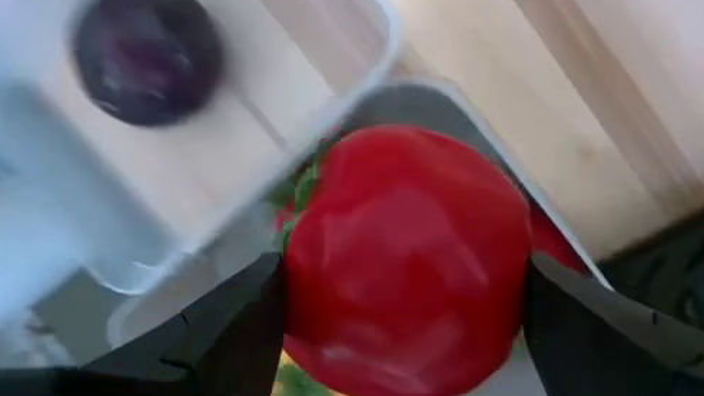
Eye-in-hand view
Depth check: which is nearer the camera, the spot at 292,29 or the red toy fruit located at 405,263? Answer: the red toy fruit located at 405,263
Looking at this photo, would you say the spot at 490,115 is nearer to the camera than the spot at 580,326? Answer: nope
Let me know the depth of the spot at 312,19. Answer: 22.3 cm
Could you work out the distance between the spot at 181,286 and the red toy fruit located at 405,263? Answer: 19.0 cm
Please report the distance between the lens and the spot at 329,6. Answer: 21.9 cm
